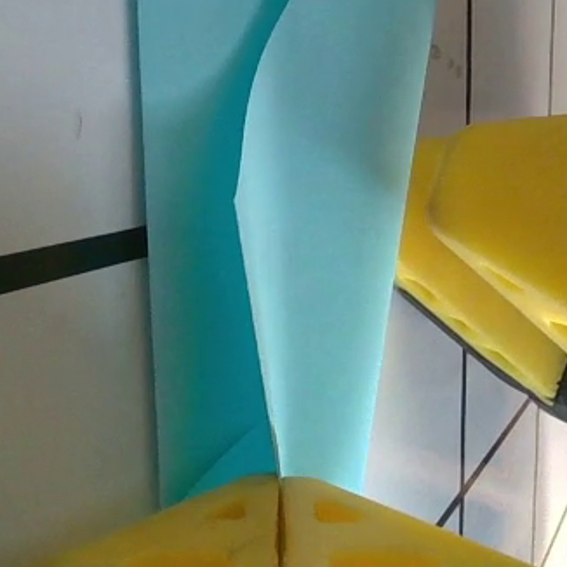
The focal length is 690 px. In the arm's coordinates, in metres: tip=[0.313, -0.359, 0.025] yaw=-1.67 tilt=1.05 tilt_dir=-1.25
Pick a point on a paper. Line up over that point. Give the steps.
Paper: pixel (317, 186)
Where the gripper would land: (204, 489)
Error right in the picture ≈ 0.011 m
Error up in the picture ≈ 0.043 m
Picture right, in the arm's axes = (cos(yaw), sin(yaw)) = (cos(-1.67), sin(-1.67)) = (-0.099, -0.995)
Picture up, in the arm's axes = (-sin(yaw), cos(yaw)) = (0.995, -0.099)
Move = error right · picture right + error up · picture up = 0.011 · (-0.099, -0.995) + 0.043 · (0.995, -0.099) = (0.042, -0.015) m
Target = tip + move = (0.313, -0.359) + (0.042, -0.015) = (0.355, -0.374) m
Distance to move = √(0.042² + (-0.015)²) = 0.045 m
Lined up to begin with (within 0.02 m)? 0.045 ≥ 0.02, so no
